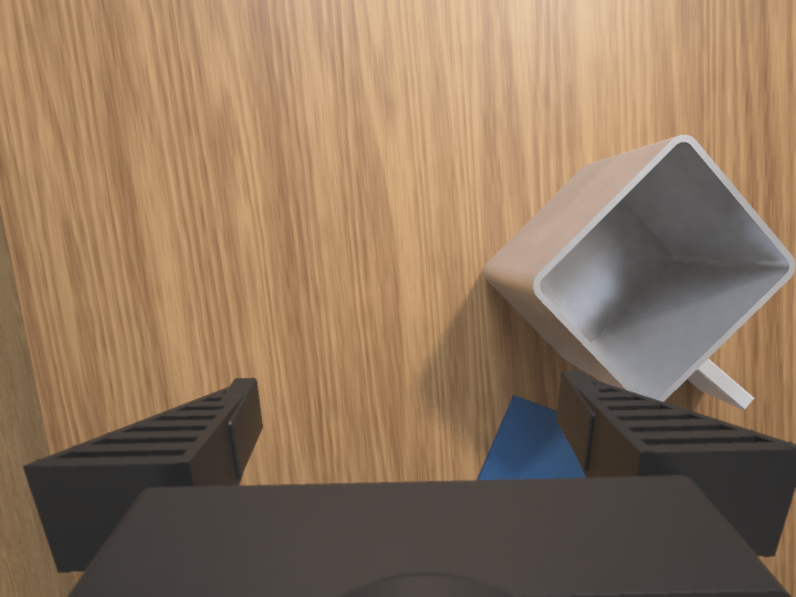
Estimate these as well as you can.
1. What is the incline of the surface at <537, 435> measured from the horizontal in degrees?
about 0°
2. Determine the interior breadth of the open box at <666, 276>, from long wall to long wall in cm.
about 7.5 centimetres
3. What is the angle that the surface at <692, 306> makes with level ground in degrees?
about 90°
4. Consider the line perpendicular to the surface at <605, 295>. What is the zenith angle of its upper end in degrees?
about 0°
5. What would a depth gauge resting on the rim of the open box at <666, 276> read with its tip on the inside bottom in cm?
about 7.7 centimetres
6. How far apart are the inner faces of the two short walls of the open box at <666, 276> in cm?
about 8.4 centimetres
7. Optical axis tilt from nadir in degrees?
about 9°
